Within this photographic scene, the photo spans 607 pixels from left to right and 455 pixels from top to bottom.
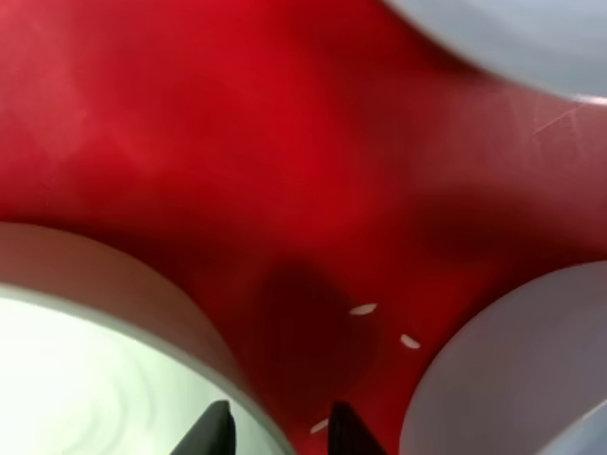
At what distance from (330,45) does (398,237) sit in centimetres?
4.6

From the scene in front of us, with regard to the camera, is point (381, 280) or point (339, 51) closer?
point (339, 51)

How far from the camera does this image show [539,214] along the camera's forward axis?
125 mm

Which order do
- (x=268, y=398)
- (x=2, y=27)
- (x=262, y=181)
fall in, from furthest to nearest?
(x=268, y=398) → (x=262, y=181) → (x=2, y=27)

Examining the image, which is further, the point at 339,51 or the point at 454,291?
the point at 454,291

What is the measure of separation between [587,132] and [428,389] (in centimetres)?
7.2

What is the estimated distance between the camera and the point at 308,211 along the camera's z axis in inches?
4.40

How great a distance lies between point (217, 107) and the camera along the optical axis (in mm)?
100

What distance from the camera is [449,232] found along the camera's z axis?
12.2 cm

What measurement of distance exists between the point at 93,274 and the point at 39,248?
12 millimetres

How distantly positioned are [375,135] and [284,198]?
0.93 inches

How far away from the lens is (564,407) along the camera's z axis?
0.087 metres

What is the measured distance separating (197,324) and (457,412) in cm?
6.0

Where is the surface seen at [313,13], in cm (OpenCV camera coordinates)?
(0.2, -4.1, 9.7)

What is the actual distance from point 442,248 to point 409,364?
0.111 feet

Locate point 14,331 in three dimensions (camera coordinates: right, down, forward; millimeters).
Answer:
(-63, 23, 106)

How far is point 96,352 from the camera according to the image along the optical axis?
0.112m

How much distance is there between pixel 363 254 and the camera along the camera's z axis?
0.119 meters

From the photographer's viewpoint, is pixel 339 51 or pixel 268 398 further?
pixel 268 398

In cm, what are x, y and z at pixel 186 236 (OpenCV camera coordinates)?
(-2.5, 0.2, 10.8)

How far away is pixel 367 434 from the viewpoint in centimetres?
7.7

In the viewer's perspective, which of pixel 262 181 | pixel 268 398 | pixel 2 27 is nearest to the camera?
pixel 2 27

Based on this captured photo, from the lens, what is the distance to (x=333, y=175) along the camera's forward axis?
4.33 inches
